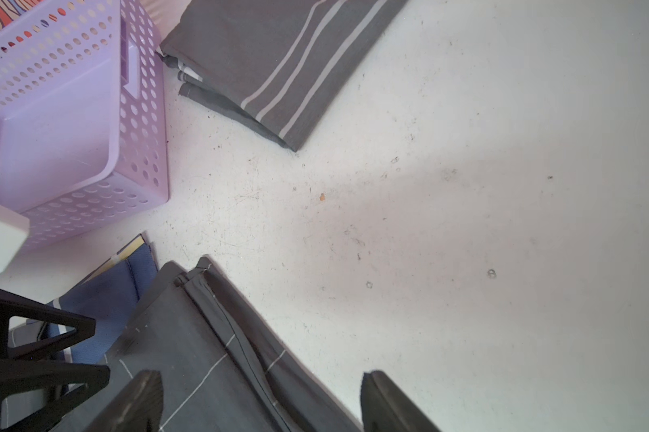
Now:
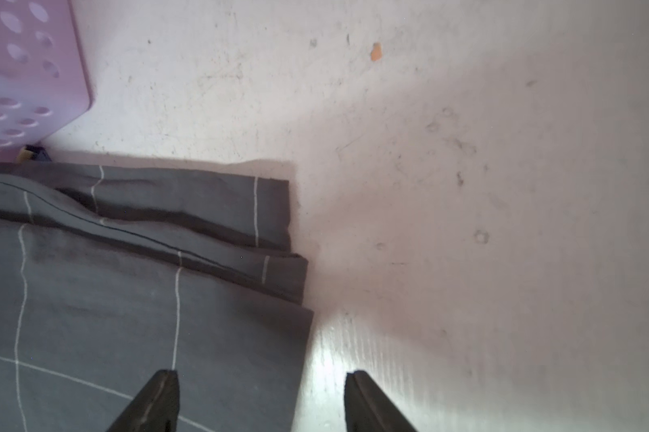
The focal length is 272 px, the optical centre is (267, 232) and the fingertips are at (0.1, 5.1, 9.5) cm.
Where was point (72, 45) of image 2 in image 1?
[165, 169]
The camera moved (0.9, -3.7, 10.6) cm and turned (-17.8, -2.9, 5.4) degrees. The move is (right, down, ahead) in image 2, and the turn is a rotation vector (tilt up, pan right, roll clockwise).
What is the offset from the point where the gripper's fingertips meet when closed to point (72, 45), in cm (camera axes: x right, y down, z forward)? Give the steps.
Match in image 1: (165, 169)
Lens distortion: small
Corrected for the turn = (165, 169) rotated by (17.8, 2.9, -5.4) degrees = (159, 83)
Parallax in x = 159 − 72 = 87 px
Pixels from centre = 159 − 267 = -108 px
Depth = (focal length × move right − pixels from centre × move ahead) ÷ parallax = (272 × 0.9 − (-108) × 10.6) ÷ 87 = (244.8 − (-1144.8)) ÷ 87 = 1389.6 ÷ 87 = 16.0 cm
Right of the camera ≈ -11.5 cm
Down from the camera ≈ -10.4 cm
From the fingertips = (right, down, depth) − fingertips = (-11.5, -10.4, 16.0) − (0.1, 5.1, 9.5) = (-11.6, -15.5, 6.5) cm
If I closed now, would that point be between the fingertips? no
